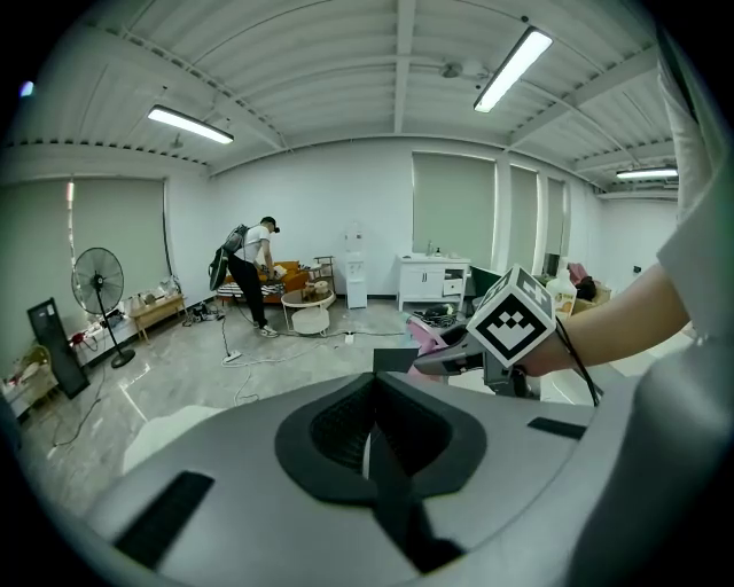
- farther from camera (point [364, 205] vs the bottle near [422, 331]): point [364, 205]
- measured distance the bottle near [422, 331] to point [364, 205]: 2.78 m
- camera distance difference point [432, 134] vs point [446, 342]: 1.70 m
- point [301, 181] distance from point [388, 195]: 1.49 m
- farther from viewpoint point [388, 195] vs point [291, 330]: point [388, 195]
- true distance point [432, 134] to point [291, 330]: 3.39 m
- point [446, 342] distance from point [403, 163]: 3.02 m
- depth reading for point [301, 181]: 2.53 m
